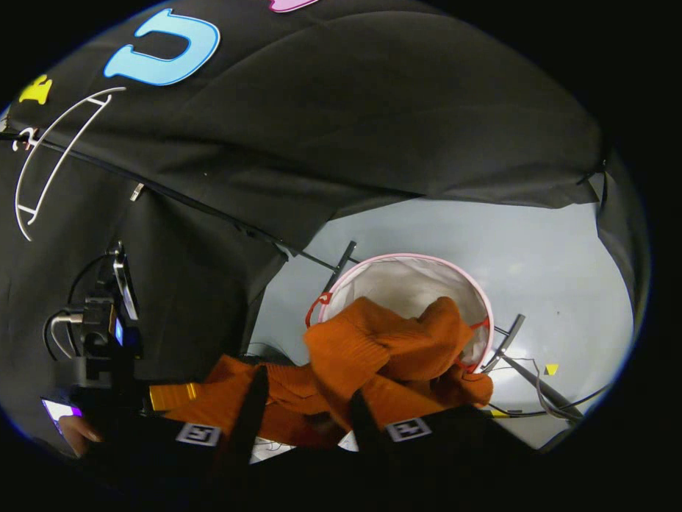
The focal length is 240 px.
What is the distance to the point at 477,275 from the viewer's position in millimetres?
750

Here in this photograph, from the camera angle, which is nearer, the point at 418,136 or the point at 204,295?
the point at 418,136

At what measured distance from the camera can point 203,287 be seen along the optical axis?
1020 mm

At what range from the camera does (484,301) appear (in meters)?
0.346

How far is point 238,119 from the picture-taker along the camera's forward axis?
1.707 ft

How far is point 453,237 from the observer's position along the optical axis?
2.810ft

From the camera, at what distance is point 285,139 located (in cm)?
62.6

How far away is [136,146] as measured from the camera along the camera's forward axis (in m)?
0.469

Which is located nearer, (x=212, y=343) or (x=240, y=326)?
(x=212, y=343)

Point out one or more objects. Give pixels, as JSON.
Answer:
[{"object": "bare white hanger", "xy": [56, 160]}, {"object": "sweater", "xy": [390, 348]}]

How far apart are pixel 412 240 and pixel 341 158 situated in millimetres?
476

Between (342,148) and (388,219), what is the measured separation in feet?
1.604

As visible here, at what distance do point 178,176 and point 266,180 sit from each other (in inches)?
13.34

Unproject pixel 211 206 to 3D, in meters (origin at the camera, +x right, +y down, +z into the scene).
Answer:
(-0.510, -0.235, 0.820)

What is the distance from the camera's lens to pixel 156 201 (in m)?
0.710

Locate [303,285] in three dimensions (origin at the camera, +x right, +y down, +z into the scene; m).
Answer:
(-0.197, 0.177, 1.245)

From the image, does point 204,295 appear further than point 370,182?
Yes

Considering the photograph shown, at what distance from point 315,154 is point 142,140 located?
59.1 centimetres
